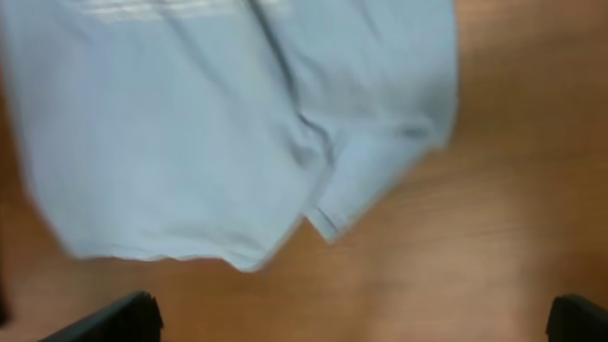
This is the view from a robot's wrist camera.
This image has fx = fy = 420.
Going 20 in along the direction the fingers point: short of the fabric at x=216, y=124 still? Nope
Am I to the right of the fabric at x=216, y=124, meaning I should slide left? Yep
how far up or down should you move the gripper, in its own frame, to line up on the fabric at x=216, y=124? 2.0 in down
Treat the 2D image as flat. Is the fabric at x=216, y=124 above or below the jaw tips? Above
